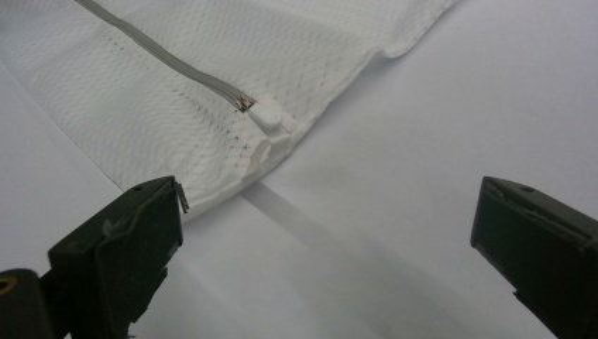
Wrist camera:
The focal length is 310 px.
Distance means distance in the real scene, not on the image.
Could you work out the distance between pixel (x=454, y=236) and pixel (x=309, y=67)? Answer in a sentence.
In the real scene, pixel (x=454, y=236) and pixel (x=309, y=67) are separated by 12.0 centimeters, point to point.
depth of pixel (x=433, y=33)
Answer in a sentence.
Along the camera's viewing axis, pixel (x=433, y=33) is 21.8 centimeters out.
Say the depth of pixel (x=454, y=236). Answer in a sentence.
Measured from the camera, pixel (x=454, y=236) is 13.7 centimeters away.
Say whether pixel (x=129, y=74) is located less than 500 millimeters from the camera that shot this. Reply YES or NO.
YES
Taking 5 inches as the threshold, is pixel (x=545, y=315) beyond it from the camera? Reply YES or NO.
NO
